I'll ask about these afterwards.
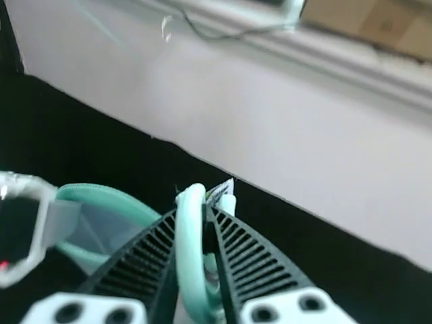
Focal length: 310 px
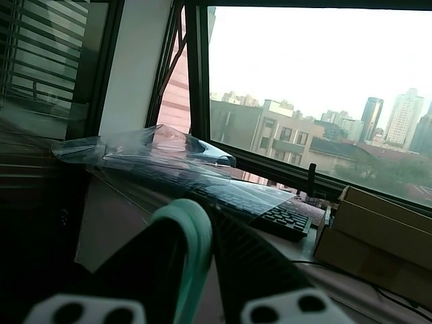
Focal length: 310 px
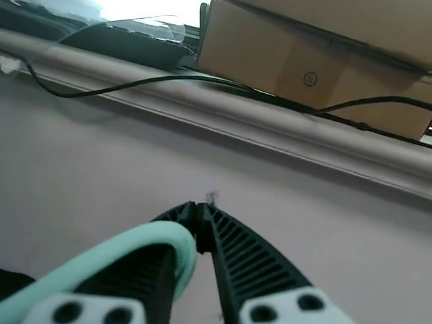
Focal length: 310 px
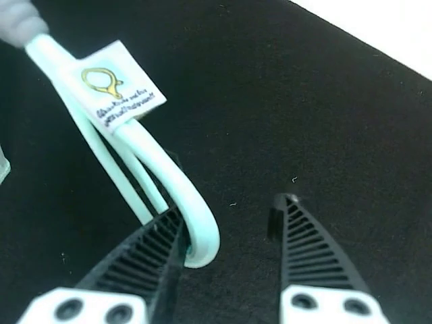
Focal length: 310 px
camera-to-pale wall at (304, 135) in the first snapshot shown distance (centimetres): 44
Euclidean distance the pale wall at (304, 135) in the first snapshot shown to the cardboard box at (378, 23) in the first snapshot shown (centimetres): 17
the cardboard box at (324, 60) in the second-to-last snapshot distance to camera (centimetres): 23
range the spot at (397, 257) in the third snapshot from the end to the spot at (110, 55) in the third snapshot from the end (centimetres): 71
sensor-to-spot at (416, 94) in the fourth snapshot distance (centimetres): 33
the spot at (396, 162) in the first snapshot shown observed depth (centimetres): 40
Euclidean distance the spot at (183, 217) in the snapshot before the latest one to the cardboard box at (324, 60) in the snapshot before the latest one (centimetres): 17
